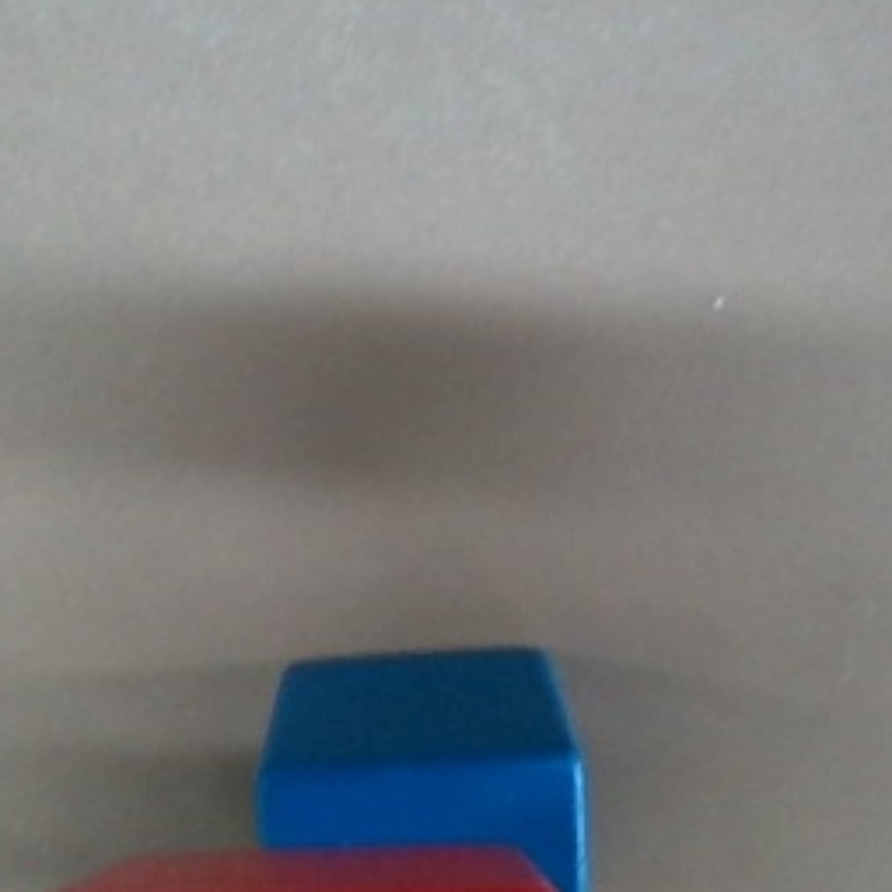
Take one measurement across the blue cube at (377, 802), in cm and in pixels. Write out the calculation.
True size ≈ 5.0 cm
Edge pixels: (253, 802), (589, 802)
Size in pixels = 589 - 253 = 336 px
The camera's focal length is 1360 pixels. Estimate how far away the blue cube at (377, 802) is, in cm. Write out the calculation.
Depth = focal length * true size / size in pixels = 1360 * 5.0 / 336 = 20.2 cm
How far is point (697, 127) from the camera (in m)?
0.224
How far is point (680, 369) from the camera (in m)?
0.235
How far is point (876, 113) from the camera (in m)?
0.224
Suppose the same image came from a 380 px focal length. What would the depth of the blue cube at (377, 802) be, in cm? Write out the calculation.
Depth = focal length * true size / size in pixels = 380 * 5.0 / 336 = 5.7 cm
